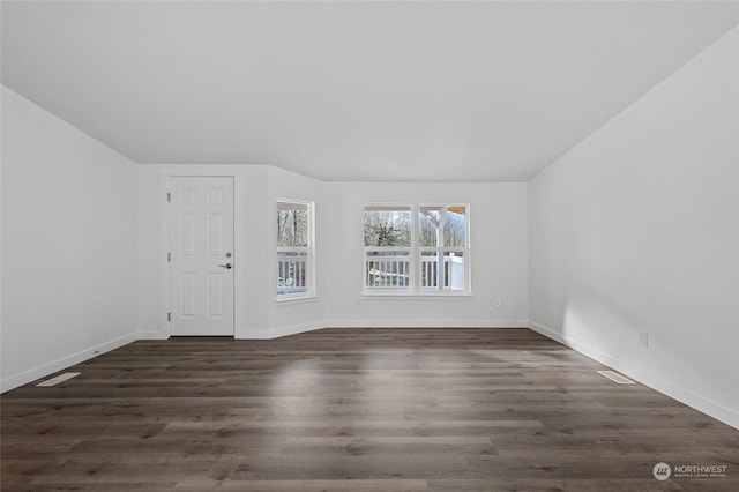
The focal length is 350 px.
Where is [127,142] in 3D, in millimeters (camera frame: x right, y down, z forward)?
(-2817, -1203, 4051)

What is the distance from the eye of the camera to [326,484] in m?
1.71

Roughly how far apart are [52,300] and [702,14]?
5567 millimetres

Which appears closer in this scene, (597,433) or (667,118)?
(597,433)

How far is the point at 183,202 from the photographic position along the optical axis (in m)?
4.74

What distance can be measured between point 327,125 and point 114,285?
10.6 feet

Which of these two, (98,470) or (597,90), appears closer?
(98,470)

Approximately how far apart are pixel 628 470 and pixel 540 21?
264cm

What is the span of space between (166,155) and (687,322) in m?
5.56

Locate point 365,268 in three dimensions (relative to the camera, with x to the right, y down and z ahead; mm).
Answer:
(-64, 358, 5535)

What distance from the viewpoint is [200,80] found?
9.39 feet

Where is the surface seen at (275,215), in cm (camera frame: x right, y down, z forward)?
(-131, -43, 486)

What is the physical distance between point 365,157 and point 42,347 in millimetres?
3819

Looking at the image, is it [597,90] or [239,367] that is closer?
[597,90]

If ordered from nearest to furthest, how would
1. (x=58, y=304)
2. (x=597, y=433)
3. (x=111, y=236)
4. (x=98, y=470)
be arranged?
(x=98, y=470)
(x=597, y=433)
(x=58, y=304)
(x=111, y=236)

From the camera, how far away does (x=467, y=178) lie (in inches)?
209

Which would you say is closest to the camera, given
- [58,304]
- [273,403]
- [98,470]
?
[98,470]

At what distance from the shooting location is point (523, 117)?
3400 mm

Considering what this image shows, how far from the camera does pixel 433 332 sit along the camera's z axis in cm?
515

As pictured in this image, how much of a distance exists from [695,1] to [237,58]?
295 cm

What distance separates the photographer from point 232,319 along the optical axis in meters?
4.73

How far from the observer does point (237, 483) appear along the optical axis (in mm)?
1720

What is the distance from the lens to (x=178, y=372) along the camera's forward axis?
338 cm
